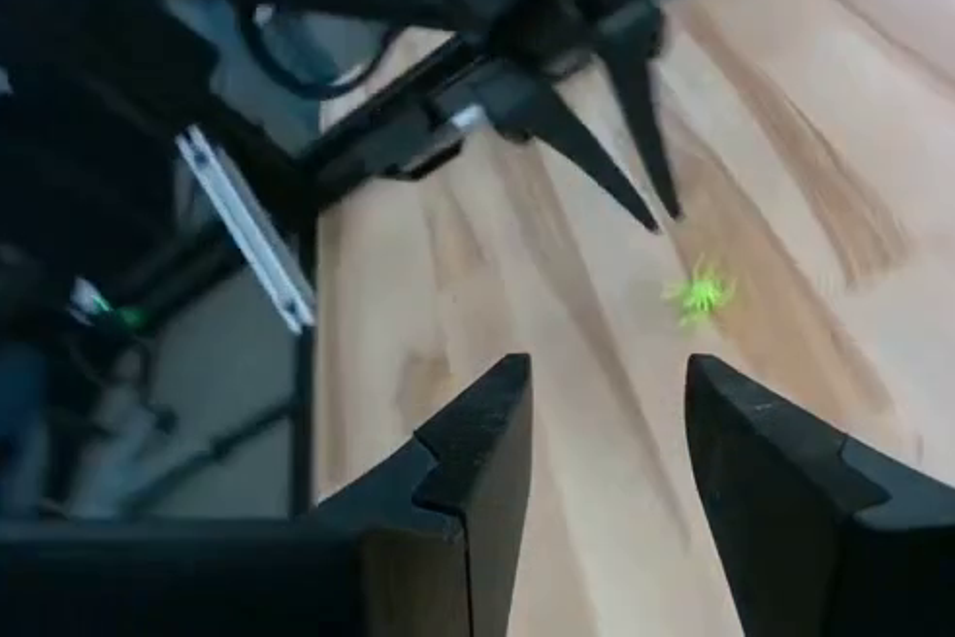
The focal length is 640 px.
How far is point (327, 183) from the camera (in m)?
0.508
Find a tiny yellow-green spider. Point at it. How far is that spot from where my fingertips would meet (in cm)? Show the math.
Where the fingertips would meet: at (625, 395), depth: about 10.9 cm
Tiny yellow-green spider: at (703, 294), depth: about 28.9 cm
Ahead = object depth - fingertip depth = 28.9 - 10.9 = 18.0 cm
Right of the fingertips: about 5.3 cm
Down from the fingertips: about -1.6 cm
Total distance = sqrt(ahead^2 + right^2 + down^2) = sqrt(18.0^2 + 5.3^2 + (-1.6)^2) = 18.8 cm
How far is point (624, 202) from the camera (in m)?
0.263
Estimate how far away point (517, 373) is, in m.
0.097
